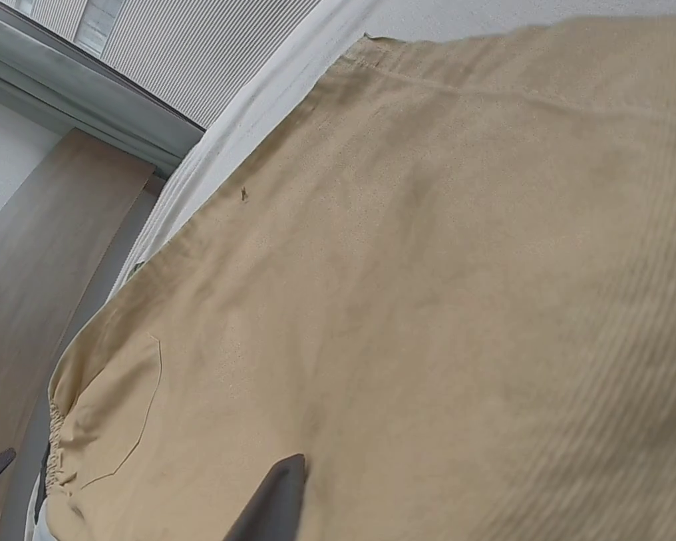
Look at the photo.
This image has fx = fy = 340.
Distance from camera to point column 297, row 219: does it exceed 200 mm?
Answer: nope
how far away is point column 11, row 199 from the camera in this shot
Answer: 838 mm
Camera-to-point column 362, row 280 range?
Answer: 107 mm
